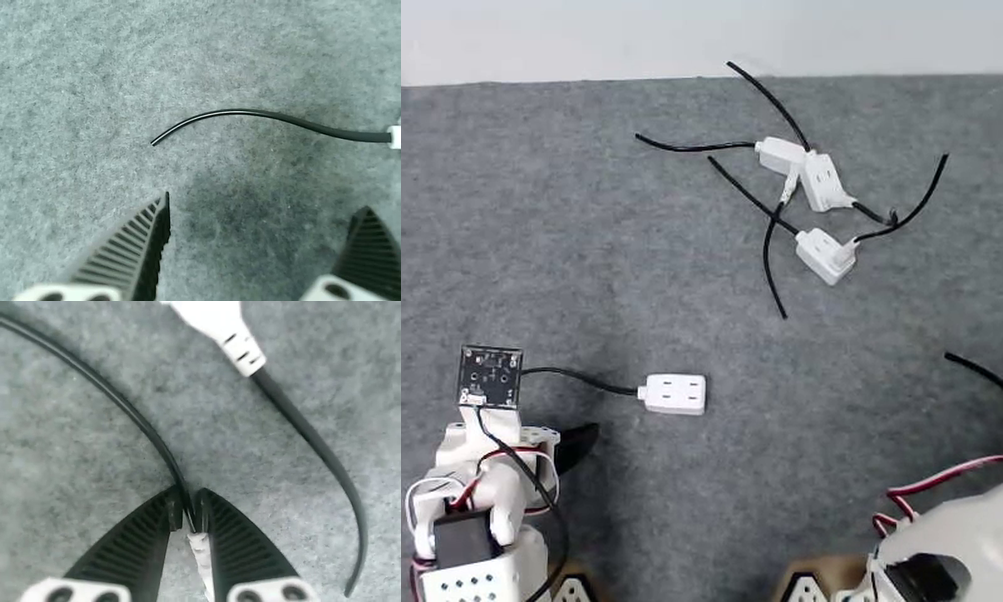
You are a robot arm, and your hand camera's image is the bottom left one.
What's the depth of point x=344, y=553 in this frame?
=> Depth: 13.8 centimetres.
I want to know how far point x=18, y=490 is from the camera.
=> About 11.4 centimetres.
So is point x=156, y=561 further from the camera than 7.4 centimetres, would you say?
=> Yep
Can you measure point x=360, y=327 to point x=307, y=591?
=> That's roughly 8.6 centimetres.
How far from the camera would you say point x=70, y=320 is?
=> I'd estimate 9.1 centimetres.
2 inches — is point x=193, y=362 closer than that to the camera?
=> Nope
